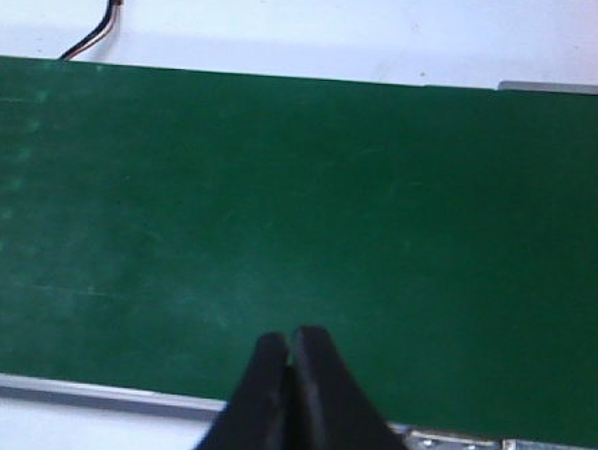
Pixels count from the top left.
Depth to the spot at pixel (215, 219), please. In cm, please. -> 27.6
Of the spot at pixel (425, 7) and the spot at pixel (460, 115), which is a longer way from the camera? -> spot at pixel (425, 7)
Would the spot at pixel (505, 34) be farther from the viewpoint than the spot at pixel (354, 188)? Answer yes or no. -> yes
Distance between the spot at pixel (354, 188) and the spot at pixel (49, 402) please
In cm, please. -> 17.9
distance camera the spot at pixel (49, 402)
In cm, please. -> 32.1
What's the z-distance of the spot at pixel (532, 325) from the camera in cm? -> 25.5
